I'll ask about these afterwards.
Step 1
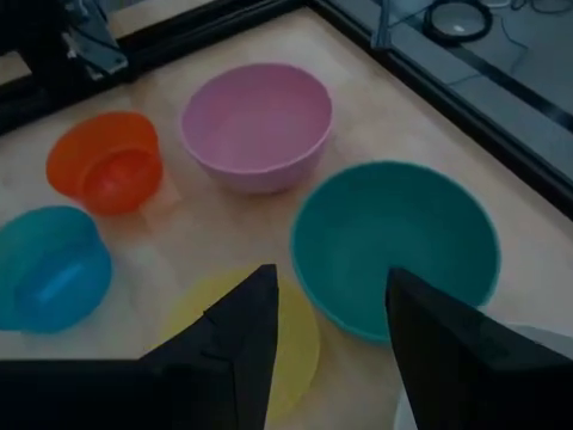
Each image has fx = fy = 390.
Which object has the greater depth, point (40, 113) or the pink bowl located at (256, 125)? Point (40, 113).
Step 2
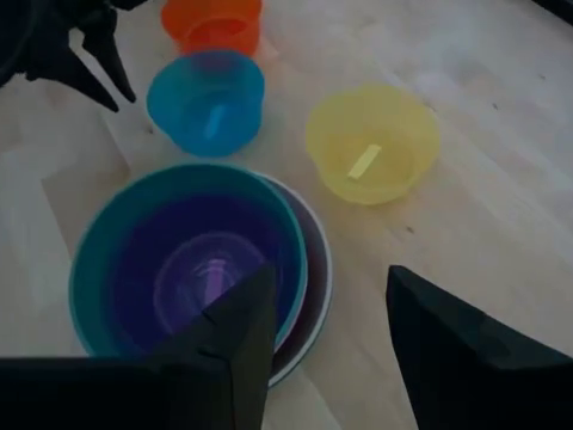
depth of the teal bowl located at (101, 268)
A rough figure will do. 26cm, roughly.
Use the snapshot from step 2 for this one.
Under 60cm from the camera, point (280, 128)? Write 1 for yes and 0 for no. 1
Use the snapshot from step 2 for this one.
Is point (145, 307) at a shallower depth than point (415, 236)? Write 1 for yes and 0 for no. 1
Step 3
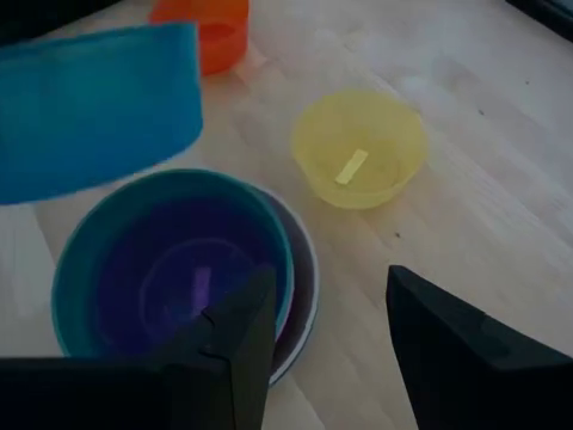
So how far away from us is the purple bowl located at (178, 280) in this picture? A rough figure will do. 30cm.
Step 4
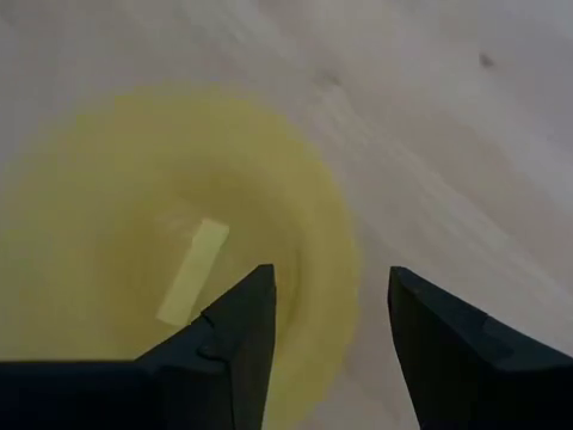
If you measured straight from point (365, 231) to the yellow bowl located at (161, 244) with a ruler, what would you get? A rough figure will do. It comes to 9cm.
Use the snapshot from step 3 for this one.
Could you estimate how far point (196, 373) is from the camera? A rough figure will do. It's about 5cm away.
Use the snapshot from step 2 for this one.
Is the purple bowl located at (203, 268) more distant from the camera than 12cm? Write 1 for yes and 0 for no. 1
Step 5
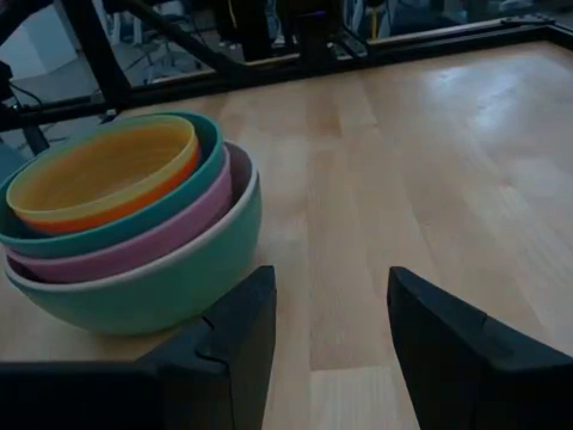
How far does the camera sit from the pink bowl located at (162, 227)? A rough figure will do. It's 21cm away.
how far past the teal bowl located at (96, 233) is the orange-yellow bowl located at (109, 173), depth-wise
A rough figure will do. Something like 10cm.
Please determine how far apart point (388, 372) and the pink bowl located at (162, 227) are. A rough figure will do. Just about 14cm.
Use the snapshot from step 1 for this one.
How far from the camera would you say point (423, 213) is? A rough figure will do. I'd estimate 33cm.
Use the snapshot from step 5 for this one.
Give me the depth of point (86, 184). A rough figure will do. About 29cm.
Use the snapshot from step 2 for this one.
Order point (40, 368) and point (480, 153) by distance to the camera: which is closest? The nearer one is point (40, 368).
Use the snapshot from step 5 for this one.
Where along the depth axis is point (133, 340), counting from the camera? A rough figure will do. About 26cm from the camera.
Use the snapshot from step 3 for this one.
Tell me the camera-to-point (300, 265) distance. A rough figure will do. Point (300, 265) sits about 27cm away.
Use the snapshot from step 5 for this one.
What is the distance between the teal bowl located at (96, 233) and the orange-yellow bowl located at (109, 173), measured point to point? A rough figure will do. 12cm or so.
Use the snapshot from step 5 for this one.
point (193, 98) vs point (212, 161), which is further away Looks like point (193, 98).
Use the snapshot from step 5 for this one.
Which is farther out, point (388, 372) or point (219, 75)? Point (219, 75) is further.
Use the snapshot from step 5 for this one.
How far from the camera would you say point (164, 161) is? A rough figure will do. Maybe 29cm.
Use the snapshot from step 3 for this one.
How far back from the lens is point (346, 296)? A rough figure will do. The depth is 33cm.
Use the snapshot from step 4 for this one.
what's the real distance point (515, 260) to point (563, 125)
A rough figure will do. I get 6cm.
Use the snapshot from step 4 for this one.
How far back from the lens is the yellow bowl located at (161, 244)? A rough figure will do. I'd say 16cm.
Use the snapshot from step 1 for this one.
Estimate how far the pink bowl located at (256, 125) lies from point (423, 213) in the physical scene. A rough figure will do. I'd say 20cm.
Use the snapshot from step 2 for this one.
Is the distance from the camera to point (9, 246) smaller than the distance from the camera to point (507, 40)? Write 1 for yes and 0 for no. 1
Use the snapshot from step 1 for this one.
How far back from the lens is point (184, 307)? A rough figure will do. Maybe 30cm.
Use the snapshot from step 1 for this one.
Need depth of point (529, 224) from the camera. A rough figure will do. Close to 36cm.
